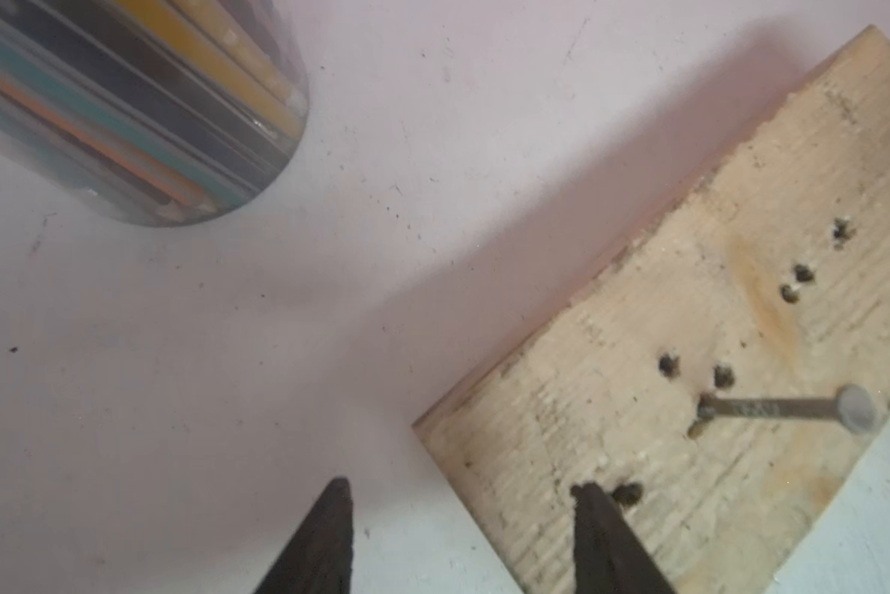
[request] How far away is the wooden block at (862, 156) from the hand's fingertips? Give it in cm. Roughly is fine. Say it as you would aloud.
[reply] sixteen centimetres
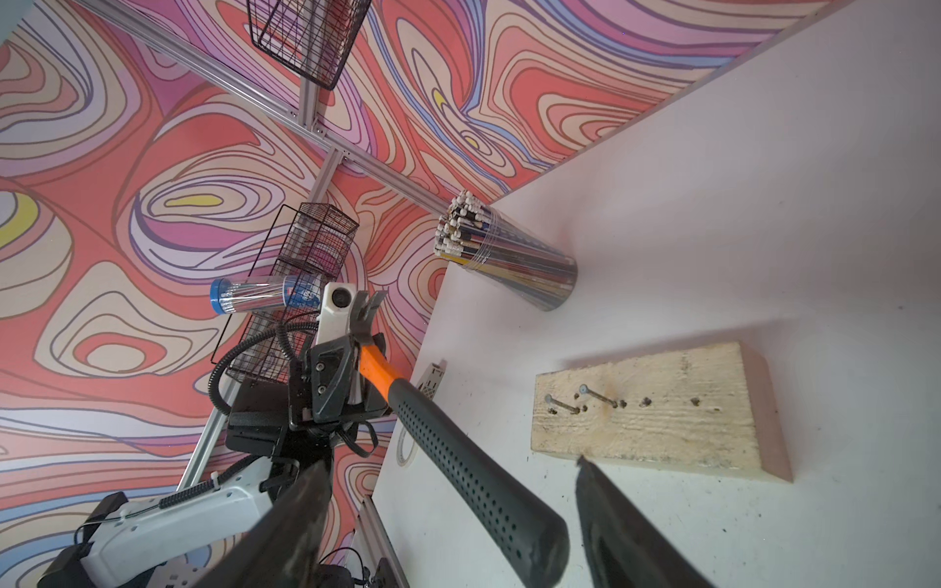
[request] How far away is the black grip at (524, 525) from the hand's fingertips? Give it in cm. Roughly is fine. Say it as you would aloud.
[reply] four centimetres
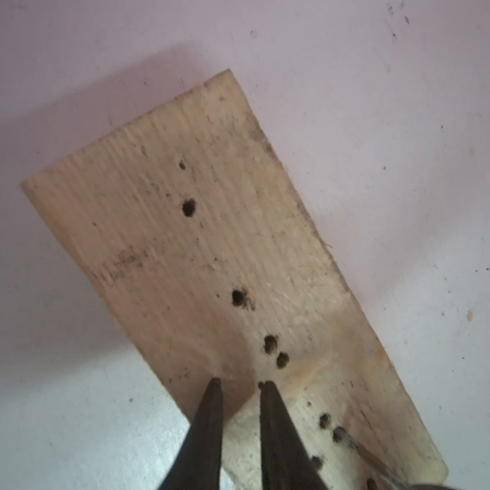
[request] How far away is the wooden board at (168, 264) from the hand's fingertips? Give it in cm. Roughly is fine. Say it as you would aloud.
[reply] five centimetres
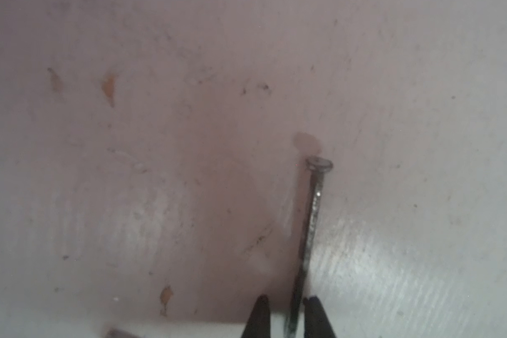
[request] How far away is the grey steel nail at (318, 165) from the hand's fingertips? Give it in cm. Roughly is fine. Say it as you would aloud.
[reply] five centimetres
